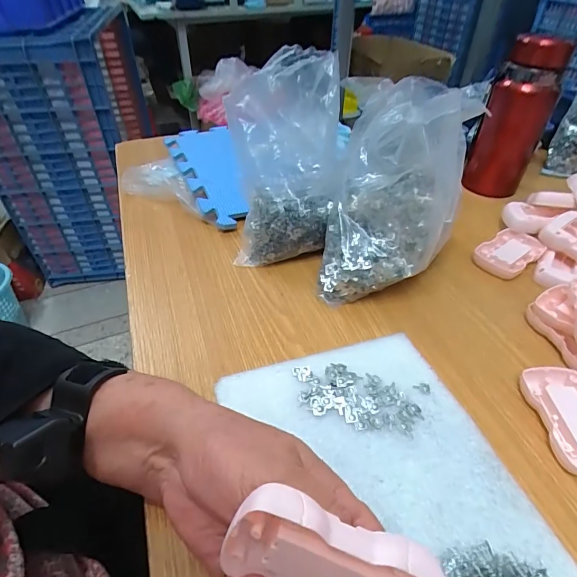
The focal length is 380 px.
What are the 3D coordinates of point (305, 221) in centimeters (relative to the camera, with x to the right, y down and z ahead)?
(1.9, -7.5, 43.2)

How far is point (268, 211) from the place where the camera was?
0.43 meters

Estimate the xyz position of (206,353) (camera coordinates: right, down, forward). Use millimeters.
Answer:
(-76, 61, 360)

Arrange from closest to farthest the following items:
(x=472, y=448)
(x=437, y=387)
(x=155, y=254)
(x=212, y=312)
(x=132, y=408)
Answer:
(x=132, y=408) → (x=472, y=448) → (x=437, y=387) → (x=212, y=312) → (x=155, y=254)

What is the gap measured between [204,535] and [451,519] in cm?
16.4

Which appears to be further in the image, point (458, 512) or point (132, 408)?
point (458, 512)

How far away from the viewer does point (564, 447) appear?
0.959 ft

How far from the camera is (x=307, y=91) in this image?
16.88 inches

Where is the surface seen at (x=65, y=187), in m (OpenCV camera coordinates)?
(-0.810, -0.368, 1.397)

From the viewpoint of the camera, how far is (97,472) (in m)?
0.23

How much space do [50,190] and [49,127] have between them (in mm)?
228

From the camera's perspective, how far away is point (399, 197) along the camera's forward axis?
417mm

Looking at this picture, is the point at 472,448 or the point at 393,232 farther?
the point at 393,232

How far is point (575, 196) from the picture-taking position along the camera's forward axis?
484mm

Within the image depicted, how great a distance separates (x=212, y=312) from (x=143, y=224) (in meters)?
0.23

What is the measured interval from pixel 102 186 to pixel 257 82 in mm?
1203

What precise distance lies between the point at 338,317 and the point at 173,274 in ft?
0.66

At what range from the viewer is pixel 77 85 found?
1157 millimetres

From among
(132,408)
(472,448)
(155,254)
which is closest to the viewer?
(132,408)

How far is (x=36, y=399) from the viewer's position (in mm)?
244

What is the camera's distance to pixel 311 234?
0.44 m

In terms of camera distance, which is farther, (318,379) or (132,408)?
(318,379)

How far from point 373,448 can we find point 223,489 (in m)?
0.15
